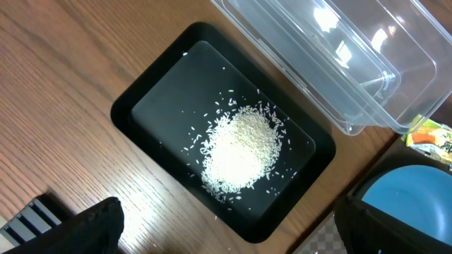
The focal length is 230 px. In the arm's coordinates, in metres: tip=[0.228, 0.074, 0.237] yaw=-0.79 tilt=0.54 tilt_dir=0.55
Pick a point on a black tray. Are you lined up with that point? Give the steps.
Black tray: at (201, 69)
Spot straight below the gripper: (205, 160)
Gap right in the image ≈ -0.006 m
Gap up in the image ≈ 0.137 m
Image right, in the arm's axes = (cos(yaw), sin(yaw)) = (cos(-0.79), sin(-0.79)) = (0.704, -0.710)
Image up, in the arm's axes = (-sin(yaw), cos(yaw)) = (0.710, 0.704)
Move = gap right · image right + gap up · image up = -0.006 · (0.704, -0.710) + 0.137 · (0.710, 0.704) = (0.093, 0.101) m
Goal = tip + move = (0.228, 0.074) + (0.093, 0.101) = (0.321, 0.175) m
Distance to move = √(0.093² + 0.101²) = 0.137 m
Lined up (within 0.02 m)? 0.137 ≥ 0.02, so no
